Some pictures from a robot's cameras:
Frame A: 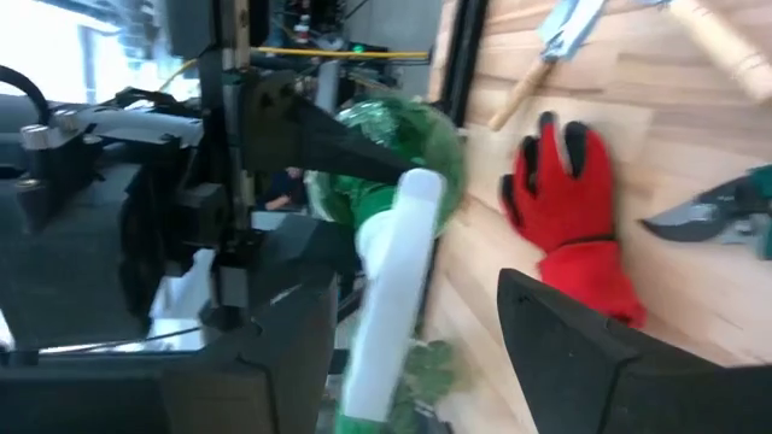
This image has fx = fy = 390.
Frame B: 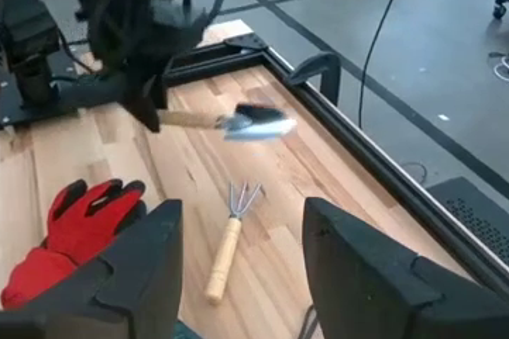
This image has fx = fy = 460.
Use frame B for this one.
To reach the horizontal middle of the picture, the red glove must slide right.
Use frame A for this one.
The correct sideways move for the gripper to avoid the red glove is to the left.
